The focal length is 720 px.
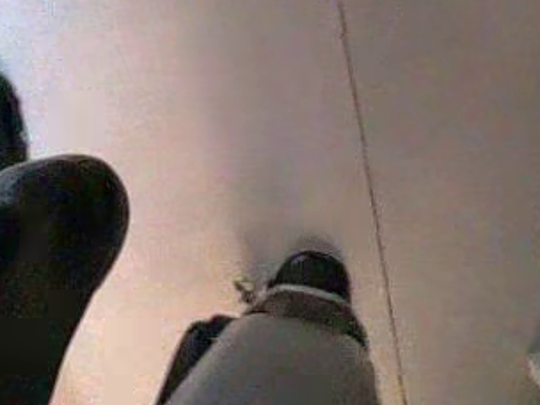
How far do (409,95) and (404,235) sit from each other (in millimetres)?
109

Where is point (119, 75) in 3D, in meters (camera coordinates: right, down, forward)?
(-0.122, -0.104, 0.578)

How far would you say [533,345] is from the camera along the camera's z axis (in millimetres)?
557

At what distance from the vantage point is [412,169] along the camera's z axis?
55.8cm

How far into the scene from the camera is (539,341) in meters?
0.556

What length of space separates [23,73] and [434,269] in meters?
0.369

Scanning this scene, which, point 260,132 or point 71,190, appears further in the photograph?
point 260,132

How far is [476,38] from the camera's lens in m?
0.543

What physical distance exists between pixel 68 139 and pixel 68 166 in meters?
0.514

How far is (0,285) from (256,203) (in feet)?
1.655

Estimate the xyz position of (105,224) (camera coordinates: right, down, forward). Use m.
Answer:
(-0.023, 0.003, 0.101)

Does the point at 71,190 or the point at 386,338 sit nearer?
the point at 71,190

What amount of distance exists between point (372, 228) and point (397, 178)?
4.4cm

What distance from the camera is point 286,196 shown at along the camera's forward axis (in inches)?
22.51

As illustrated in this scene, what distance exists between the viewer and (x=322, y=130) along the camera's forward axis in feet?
1.849

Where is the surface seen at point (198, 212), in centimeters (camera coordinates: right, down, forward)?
(-5.7, 0.6, 58.1)

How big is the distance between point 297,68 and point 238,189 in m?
0.107

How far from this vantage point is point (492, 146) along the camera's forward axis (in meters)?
0.549

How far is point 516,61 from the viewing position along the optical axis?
54.1 cm

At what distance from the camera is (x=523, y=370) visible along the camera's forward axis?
55.9 cm
